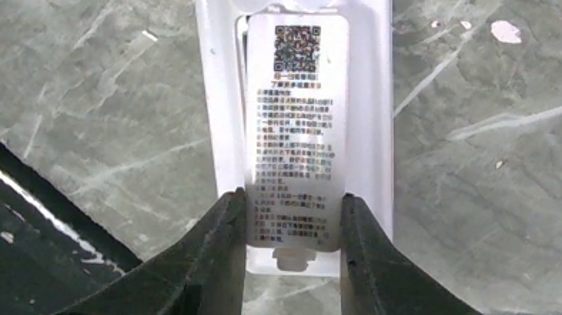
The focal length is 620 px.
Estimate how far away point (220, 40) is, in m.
0.152
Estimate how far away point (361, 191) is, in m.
0.161
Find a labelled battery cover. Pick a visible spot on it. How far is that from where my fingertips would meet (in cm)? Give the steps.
Where the fingertips would meet: pixel (293, 207), depth ~ 14.9 cm
Labelled battery cover: pixel (295, 79), depth ~ 14.2 cm
Ahead = object depth - fingertip depth = 14.2 - 14.9 = -0.7 cm
Right of the fingertips ~ 0.1 cm
Down from the fingertips ~ -3.0 cm
Straight-line distance = sqrt(ahead**2 + right**2 + down**2) = sqrt((-0.7)**2 + 0.1**2 + (-3.0)**2) = 3.1 cm
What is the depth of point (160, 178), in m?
0.193
